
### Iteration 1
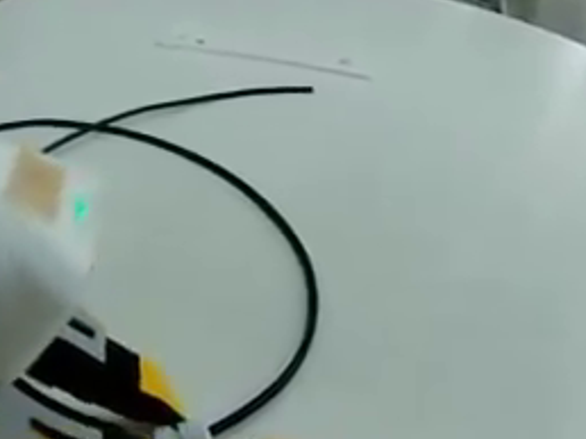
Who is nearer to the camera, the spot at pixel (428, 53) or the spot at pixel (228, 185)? It's the spot at pixel (228, 185).

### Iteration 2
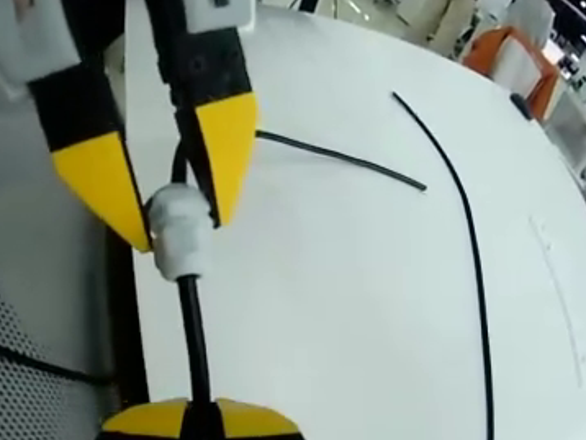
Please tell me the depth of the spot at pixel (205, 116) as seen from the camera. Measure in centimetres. Somewhere near 10 centimeters.
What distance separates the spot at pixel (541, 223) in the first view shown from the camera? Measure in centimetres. Looks like 41 centimeters.

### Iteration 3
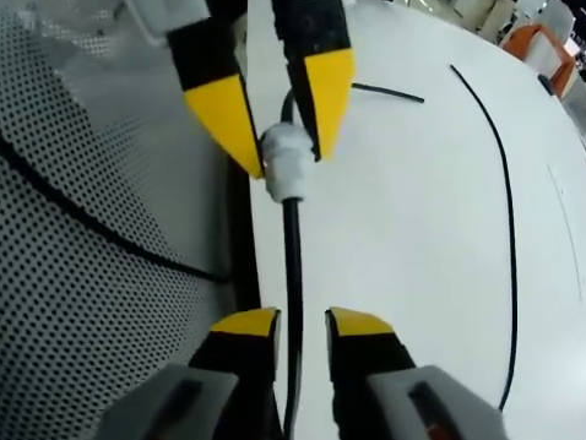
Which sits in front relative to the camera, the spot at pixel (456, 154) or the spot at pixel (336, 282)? The spot at pixel (336, 282) is closest.
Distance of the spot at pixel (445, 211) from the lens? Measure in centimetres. Around 24 centimeters.
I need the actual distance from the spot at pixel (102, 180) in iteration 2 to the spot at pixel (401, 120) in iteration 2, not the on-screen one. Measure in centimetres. My estimate is 42 centimeters.

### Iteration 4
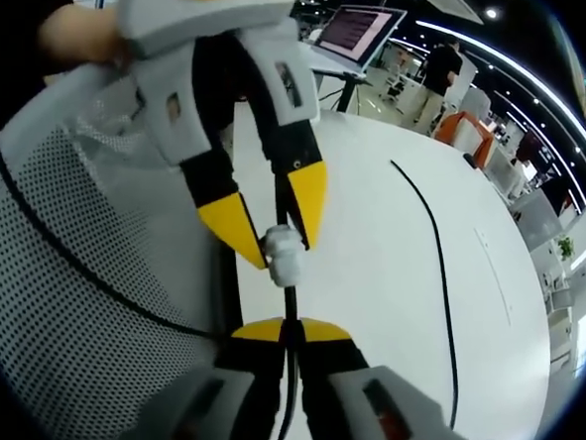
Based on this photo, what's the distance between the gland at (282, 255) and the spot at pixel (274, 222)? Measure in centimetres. roughly 17 centimeters
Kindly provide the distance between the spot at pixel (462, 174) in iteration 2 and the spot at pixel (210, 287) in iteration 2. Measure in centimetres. About 38 centimeters.

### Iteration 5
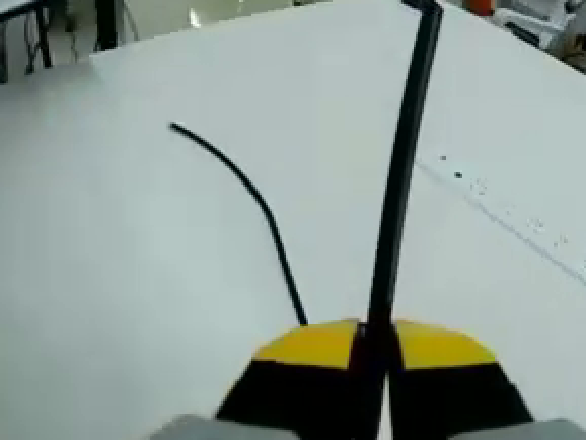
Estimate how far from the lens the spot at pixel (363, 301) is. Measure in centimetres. Depth: 37 centimeters.

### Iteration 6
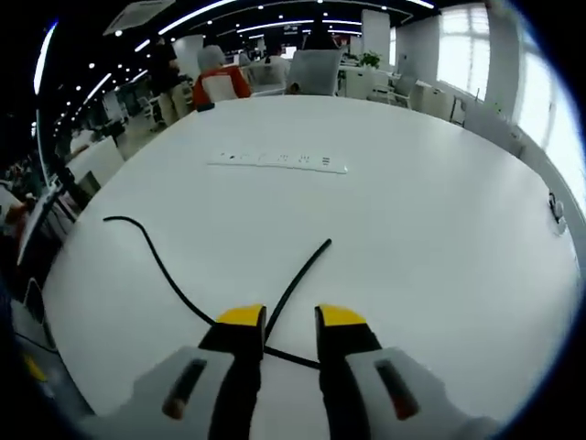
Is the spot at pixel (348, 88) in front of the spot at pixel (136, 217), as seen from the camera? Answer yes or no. no
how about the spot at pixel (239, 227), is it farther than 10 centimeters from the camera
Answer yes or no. yes
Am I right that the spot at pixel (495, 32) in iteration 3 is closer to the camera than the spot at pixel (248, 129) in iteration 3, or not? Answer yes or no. no
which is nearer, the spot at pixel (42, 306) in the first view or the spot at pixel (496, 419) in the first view The spot at pixel (42, 306) in the first view is nearer the lens.
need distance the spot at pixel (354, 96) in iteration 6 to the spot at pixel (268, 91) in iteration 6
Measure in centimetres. 171 centimeters
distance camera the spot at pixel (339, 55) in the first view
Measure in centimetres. Approximately 64 centimeters.
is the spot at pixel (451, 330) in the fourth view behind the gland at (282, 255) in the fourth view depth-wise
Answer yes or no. yes
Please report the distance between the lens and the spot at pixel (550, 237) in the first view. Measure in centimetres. About 40 centimeters.
